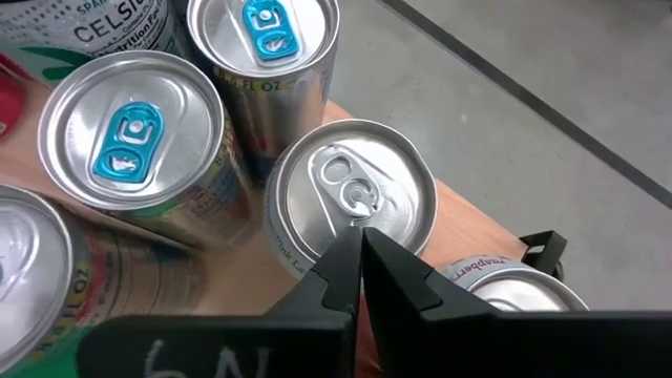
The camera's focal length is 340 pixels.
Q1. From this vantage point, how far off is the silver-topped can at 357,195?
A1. 11.3cm

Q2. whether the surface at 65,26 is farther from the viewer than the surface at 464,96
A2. No

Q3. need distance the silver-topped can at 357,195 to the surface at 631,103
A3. 201.3cm

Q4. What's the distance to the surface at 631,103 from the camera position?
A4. 154.8cm

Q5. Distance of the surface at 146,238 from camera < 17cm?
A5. Yes

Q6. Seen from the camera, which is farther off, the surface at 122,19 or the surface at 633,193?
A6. The surface at 633,193

